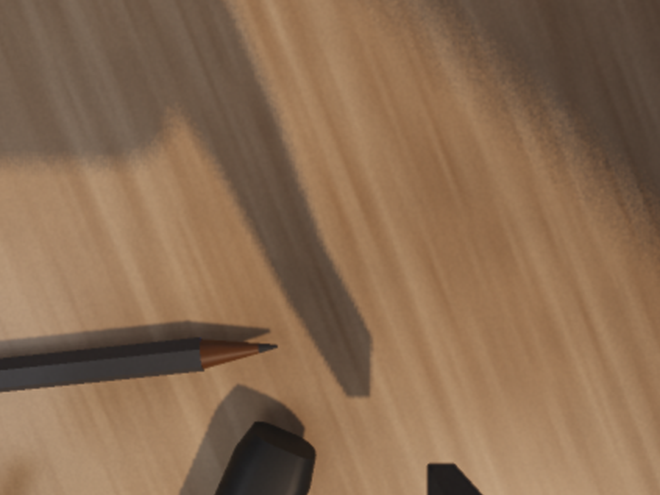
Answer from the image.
Q: what is distance between the spot at (273, 197) and the spot at (175, 122)
Give it in m. Number only.
A: 0.025
Q: depth of the spot at (593, 405)
Give it in m. Number only.
A: 0.144
Q: Looking at this photo, what's the depth of the spot at (373, 475) in m? Number only.
A: 0.142
